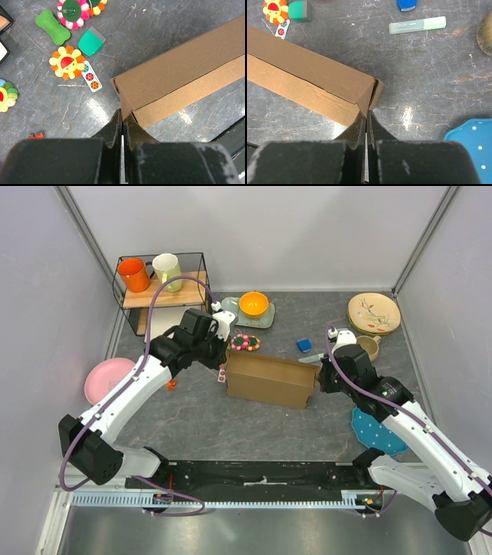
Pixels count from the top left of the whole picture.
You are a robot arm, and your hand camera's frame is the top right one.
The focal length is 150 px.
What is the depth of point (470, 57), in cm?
30.9
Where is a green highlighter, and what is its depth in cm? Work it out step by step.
Pixel: (417, 25)
Opposite edges: (389, 29), (446, 21)
Apparent span = √((446 - 389)² + (29 - 21)²) = 58 px
True span ≈ 11.6 cm
Depth = focal length · true span / apparent span = 150 · 11.6 / 58 = 30.0 cm
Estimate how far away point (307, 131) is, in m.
0.37
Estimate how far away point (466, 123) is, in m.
0.29
